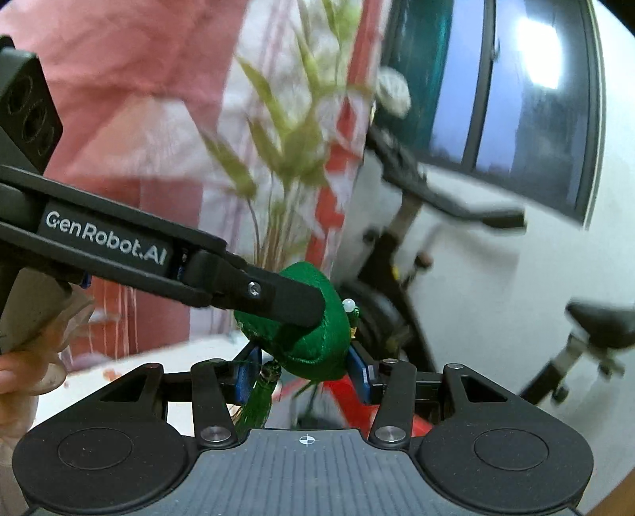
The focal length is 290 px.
Does the spot at (93, 116) or the spot at (89, 373) sit farther from the camera? spot at (89, 373)
Who's farther from the camera here, the spot at (361, 223) or the spot at (96, 453)? spot at (361, 223)
Is the spot at (128, 289) further back in the scene than the spot at (469, 51)? Answer yes or no. No
If I'm looking through this camera, how far away is the spot at (534, 150)? Answer in cm. 77.7
Quick check: how far is the spot at (469, 51) from the spot at (361, 223)? Answer in cm. 99.9
